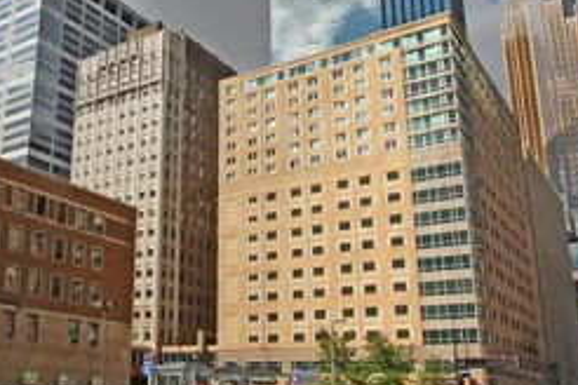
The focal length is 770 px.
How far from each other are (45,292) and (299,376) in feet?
73.2

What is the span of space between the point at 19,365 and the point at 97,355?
937cm

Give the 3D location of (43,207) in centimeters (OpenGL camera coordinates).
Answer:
(-2006, -133, -6073)

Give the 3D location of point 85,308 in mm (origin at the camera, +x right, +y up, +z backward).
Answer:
(-17281, -9779, -64313)

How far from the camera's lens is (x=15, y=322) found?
56323mm

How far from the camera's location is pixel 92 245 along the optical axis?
65863mm

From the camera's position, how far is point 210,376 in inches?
1416

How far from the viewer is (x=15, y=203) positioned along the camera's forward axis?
189 feet

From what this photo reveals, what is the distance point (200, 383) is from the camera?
3631cm

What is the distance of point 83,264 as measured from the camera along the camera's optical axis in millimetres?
64683

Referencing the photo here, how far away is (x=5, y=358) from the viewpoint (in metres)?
55.2

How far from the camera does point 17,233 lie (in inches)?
2275

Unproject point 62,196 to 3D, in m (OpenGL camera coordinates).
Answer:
(-19.18, -0.37, -62.99)

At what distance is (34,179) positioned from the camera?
197 ft
